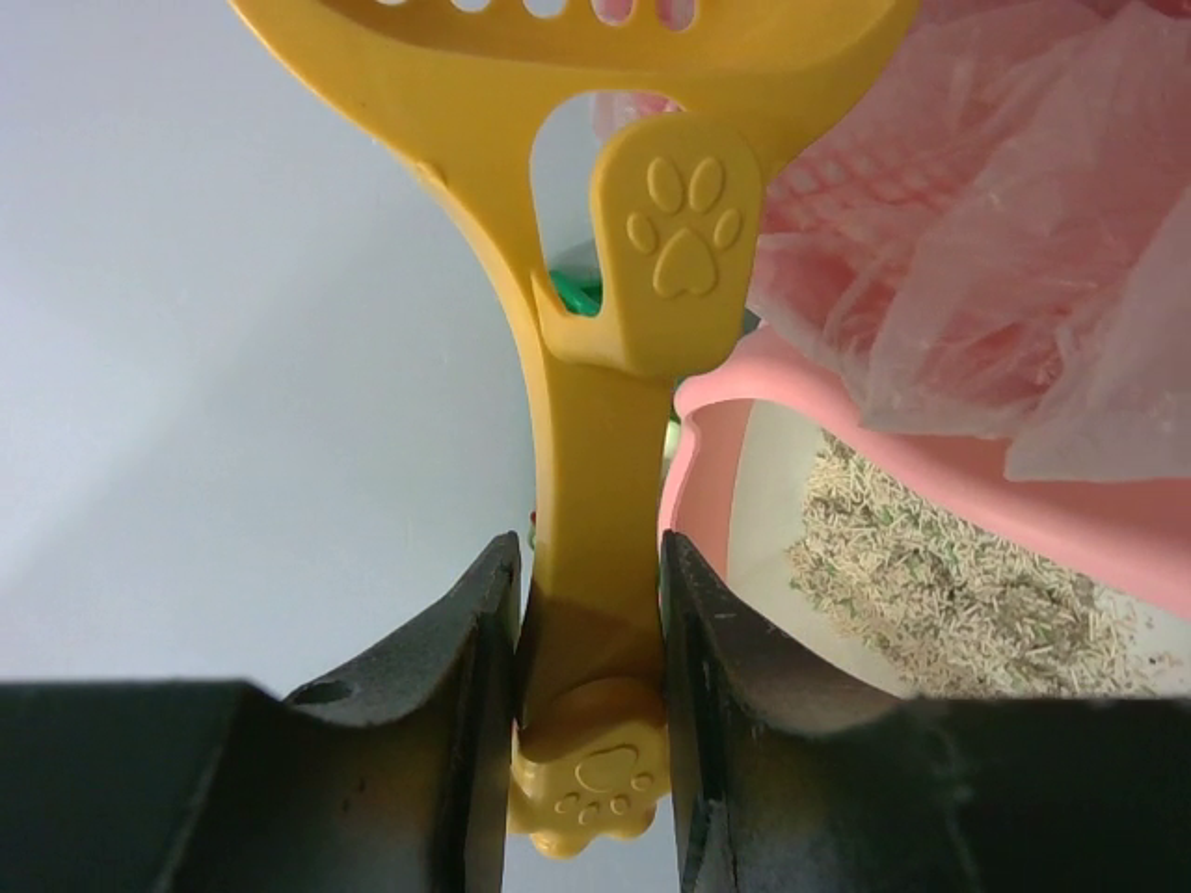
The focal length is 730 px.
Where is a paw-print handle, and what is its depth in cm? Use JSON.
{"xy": [676, 181], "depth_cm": 8.4}
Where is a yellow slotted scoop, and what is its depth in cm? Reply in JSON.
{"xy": [456, 88], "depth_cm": 8.4}
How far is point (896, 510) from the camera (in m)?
0.427
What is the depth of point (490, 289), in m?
0.638
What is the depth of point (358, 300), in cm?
58.3
